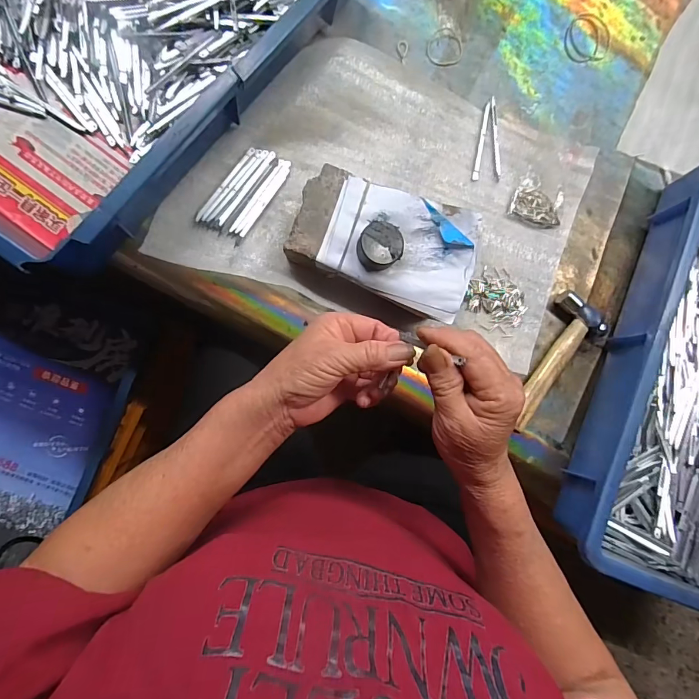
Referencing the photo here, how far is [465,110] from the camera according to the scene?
1.398 feet

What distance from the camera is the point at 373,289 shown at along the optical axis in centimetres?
36.9

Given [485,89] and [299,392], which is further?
[485,89]

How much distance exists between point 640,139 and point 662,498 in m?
0.39

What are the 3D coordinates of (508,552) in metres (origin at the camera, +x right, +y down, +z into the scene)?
(0.113, 0.144, 0.287)

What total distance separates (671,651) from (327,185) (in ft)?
4.21

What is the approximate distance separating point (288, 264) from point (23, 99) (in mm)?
266

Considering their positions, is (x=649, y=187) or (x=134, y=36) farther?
(x=649, y=187)

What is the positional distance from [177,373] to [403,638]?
0.53m

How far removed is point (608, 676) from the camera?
274mm

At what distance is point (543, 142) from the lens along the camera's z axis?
1.361ft

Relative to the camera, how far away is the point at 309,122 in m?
0.40

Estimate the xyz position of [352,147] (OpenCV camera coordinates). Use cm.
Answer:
(0.3, -20.5, 41.2)

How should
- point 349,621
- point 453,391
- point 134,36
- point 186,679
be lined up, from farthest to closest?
point 134,36
point 453,391
point 349,621
point 186,679

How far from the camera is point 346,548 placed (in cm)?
27.3

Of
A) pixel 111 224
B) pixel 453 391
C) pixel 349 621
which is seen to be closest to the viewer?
pixel 349 621

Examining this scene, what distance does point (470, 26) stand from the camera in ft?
1.42

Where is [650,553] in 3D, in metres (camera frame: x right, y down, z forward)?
(0.284, 0.193, 0.382)

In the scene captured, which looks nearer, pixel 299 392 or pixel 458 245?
pixel 299 392

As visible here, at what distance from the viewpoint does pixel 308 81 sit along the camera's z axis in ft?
1.25

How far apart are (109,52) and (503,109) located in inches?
15.23

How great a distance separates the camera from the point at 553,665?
0.899 feet

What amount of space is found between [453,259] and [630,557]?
1.077 ft
